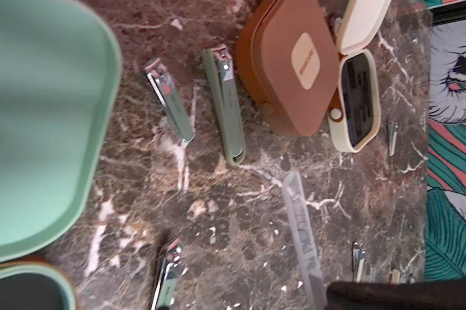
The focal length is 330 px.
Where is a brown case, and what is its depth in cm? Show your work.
Position in the image: (287, 50)
Endpoints: (260, 4), (321, 120)
Apparent size = √((321 − 260)² + (120 − 4)²) = 131 px
Actual size ≈ 11.3 cm
Depth = focal length × actual size ÷ apparent size = 330 × 11.3 ÷ 131 = 28.5 cm
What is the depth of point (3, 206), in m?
0.13
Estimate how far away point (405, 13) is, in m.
0.58
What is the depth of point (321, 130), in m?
0.37
